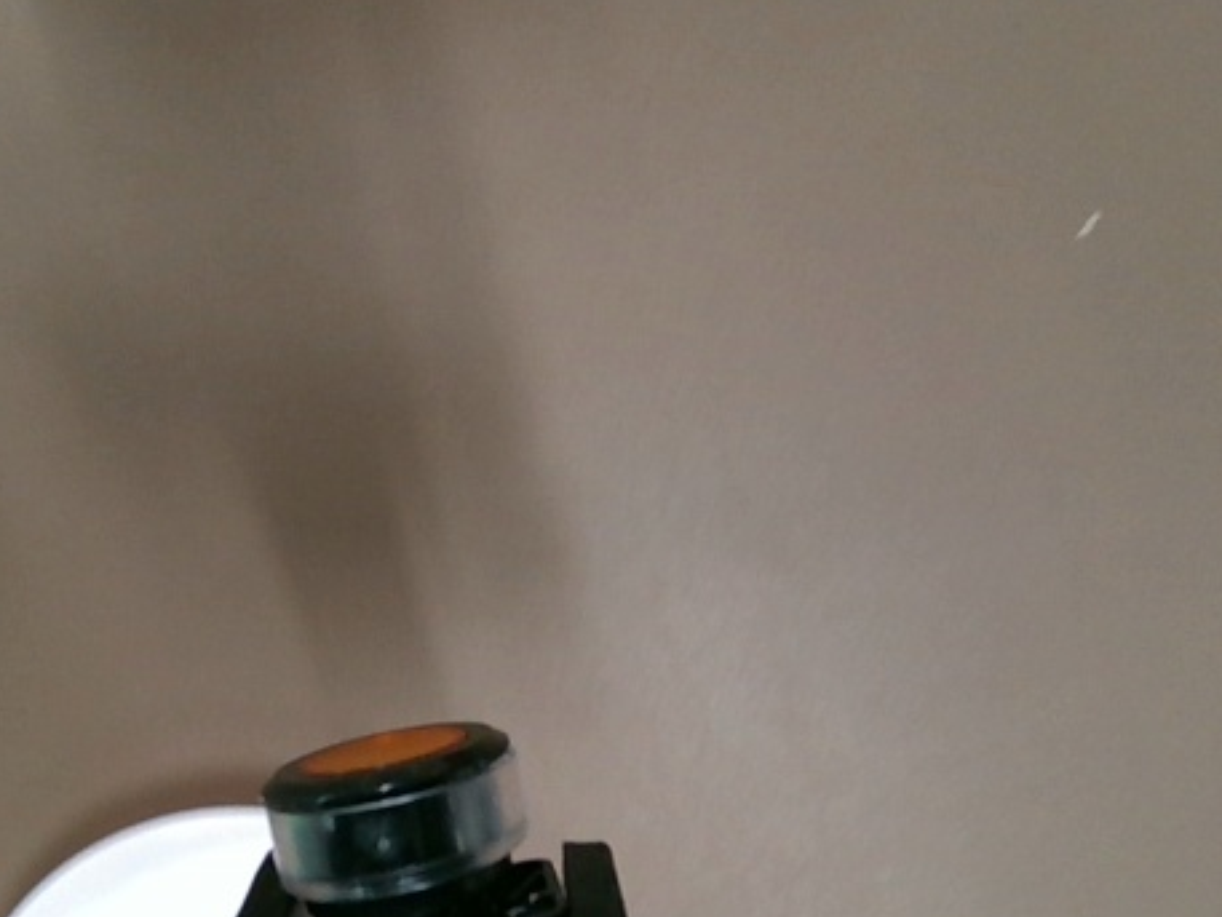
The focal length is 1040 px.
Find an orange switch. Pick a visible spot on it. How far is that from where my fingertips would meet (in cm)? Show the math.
Where the fingertips would meet: at (438, 899), depth ≈ 16.4 cm
Orange switch: at (394, 822), depth ≈ 12.6 cm
Ahead = object depth - fingertip depth = 12.6 - 16.4 = -3.8 cm
Right of the fingertips ≈ -0.3 cm
Down from the fingertips ≈ -2.3 cm
Total distance = √(ahead² + right² + down²) = √((-3.8)² + (-0.3)² + (-2.3)²) = 4.5 cm
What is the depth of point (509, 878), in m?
0.138
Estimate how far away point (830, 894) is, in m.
0.314
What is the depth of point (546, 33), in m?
0.300
